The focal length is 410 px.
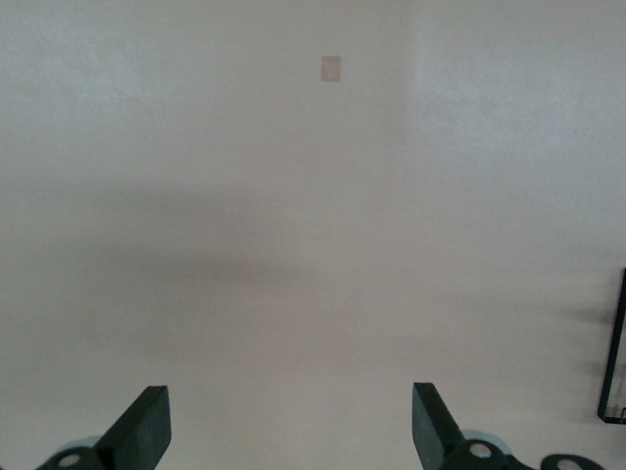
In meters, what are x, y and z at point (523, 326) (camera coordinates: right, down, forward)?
(0.286, 0.125, 0.551)

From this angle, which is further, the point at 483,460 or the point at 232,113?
the point at 232,113

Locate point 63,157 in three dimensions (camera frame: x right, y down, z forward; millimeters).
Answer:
(-328, -101, 541)

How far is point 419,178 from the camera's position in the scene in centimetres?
51.7

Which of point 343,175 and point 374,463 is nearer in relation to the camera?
point 343,175

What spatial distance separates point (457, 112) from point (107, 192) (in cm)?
46.0

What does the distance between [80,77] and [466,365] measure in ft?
2.081

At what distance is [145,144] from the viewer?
1.739ft

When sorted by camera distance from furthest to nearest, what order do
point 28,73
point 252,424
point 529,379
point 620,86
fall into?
point 252,424 > point 529,379 > point 28,73 > point 620,86

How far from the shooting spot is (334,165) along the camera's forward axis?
0.520 m

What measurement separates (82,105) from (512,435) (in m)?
0.744

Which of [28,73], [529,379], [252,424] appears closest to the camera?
[28,73]

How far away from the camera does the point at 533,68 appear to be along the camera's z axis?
1.574 ft

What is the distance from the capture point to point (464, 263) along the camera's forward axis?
1.763ft

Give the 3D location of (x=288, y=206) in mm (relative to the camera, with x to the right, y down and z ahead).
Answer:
(-32, -37, 536)

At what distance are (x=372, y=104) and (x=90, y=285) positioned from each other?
0.455m

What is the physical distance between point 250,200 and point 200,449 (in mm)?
395

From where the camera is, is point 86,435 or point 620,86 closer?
point 620,86

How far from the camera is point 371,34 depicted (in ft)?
1.586

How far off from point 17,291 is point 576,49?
0.796m

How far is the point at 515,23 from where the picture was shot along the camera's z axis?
47.1 cm

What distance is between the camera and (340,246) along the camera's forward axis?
54.3cm

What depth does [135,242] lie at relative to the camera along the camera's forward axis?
561 millimetres
